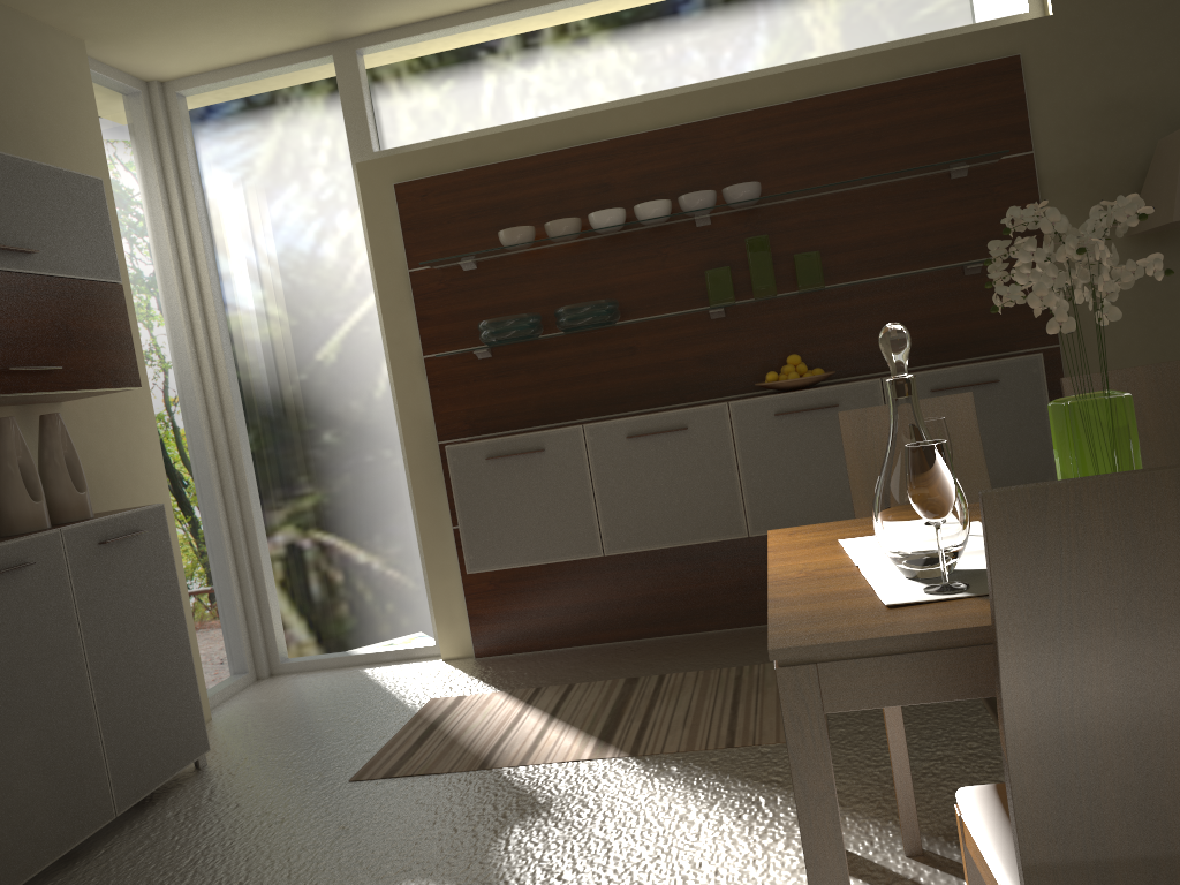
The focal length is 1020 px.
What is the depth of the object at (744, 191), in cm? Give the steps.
Edges: (723, 196), (761, 188)
Actual size ≈ 16.5 cm
Apparent size = √((761 - 723)² + (196 - 188)²) = 39 px
Depth = focal length × actual size / apparent size = 1020 × 16.5 / 39 = 431.5 cm
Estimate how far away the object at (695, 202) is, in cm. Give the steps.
Edges: (678, 203), (716, 197)
Actual size ≈ 16.4 cm
Apparent size = √((716 - 678)² + (203 - 197)²) = 38 px
Depth = focal length × actual size / apparent size = 1020 × 16.4 / 38 = 440.2 cm
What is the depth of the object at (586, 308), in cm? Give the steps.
Edges: (554, 315), (618, 305)
Actual size ≈ 28.0 cm
Apparent size = √((618 - 554)² + (315 - 305)²) = 65 px
Depth = focal length × actual size / apparent size = 1020 × 28.0 / 65 = 439.4 cm
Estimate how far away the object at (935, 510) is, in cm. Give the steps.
Edges: (923, 439), (950, 594)
Actual size ≈ 24.5 cm
Apparent size = √((950 - 923)² + (594 - 439)²) = 157 px
Depth = focal length × actual size / apparent size = 1020 × 24.5 / 157 = 159.2 cm
